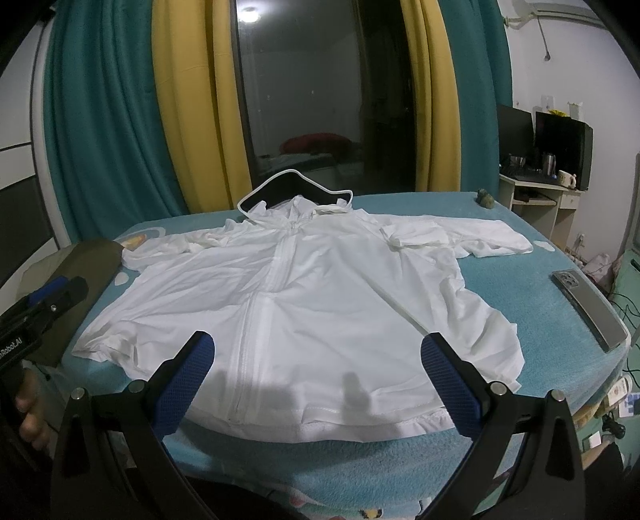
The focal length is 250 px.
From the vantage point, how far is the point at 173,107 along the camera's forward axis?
54.0cm

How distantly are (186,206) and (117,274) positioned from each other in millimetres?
406

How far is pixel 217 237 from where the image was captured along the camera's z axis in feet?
1.579

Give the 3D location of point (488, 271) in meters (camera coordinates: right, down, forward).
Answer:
(0.247, 0.007, 0.292)

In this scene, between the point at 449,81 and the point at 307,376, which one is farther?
the point at 449,81

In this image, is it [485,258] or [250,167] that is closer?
[485,258]

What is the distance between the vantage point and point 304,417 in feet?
0.524

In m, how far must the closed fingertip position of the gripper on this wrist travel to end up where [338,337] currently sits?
0.117

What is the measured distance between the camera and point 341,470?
12.9cm

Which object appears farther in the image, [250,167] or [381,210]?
[250,167]

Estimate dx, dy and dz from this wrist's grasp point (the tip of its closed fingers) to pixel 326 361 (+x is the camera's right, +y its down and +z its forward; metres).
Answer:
(0.008, 0.049, 0.080)

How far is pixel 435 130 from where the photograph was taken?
2.502 ft

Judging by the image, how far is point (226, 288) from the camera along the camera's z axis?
33.9cm

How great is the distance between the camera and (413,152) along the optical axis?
992 mm

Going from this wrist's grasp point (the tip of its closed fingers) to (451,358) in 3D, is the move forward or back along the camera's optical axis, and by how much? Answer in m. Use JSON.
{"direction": "back", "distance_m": 0.051}

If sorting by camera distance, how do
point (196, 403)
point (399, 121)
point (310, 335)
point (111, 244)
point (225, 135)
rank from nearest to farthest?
point (196, 403)
point (310, 335)
point (111, 244)
point (225, 135)
point (399, 121)

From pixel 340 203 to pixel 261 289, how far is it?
0.908ft

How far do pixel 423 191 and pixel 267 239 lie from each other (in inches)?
30.27

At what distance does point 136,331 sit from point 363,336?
0.946ft

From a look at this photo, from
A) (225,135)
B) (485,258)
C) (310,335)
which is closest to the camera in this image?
(310,335)

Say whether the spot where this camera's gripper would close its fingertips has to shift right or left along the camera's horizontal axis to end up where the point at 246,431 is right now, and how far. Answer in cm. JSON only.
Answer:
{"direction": "left", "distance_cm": 5.5}

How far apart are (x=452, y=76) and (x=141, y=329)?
1.156 metres

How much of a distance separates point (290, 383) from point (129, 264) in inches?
18.71

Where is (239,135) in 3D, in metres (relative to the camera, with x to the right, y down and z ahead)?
(-0.220, -0.373, 0.609)

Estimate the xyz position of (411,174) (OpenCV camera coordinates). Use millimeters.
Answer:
(464, -443, 1072)

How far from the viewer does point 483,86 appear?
67.9 centimetres

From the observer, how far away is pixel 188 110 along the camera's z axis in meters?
0.547
